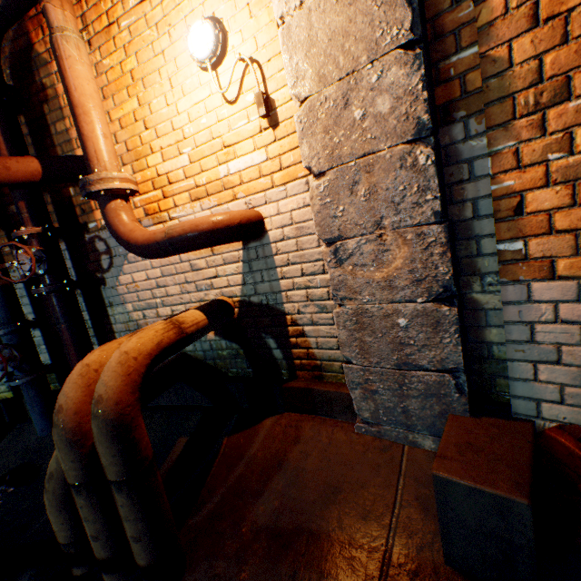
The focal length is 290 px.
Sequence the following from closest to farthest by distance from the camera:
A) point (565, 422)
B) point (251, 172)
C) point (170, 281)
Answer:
point (565, 422), point (251, 172), point (170, 281)

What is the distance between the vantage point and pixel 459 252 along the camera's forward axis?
4.86ft

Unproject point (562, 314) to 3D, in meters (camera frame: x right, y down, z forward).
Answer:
(1.13, 0.10, 1.20)

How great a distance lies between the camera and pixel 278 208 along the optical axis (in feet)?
6.69

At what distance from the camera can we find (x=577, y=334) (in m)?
1.19

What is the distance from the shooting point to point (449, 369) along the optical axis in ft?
4.87

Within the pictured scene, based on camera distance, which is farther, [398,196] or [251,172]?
[251,172]

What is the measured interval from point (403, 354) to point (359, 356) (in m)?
0.27

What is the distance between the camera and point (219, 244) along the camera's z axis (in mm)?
2002

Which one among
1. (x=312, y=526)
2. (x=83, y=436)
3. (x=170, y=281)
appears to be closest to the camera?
(x=83, y=436)

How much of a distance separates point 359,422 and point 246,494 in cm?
87

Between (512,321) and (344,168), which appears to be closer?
(512,321)

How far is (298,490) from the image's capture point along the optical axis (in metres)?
1.80

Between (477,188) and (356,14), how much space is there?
0.97 meters

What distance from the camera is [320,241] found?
6.31 feet

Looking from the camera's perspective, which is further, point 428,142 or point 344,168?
point 344,168

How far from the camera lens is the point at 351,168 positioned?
151cm

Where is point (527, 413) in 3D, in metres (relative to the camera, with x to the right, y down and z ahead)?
(1.12, 0.58, 1.37)

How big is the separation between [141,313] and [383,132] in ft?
8.49

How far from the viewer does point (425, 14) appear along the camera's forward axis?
1.33m

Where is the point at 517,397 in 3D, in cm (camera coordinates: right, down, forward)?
(108, 51, 138)

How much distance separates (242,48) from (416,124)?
134 centimetres

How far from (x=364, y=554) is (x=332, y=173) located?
1.94 meters
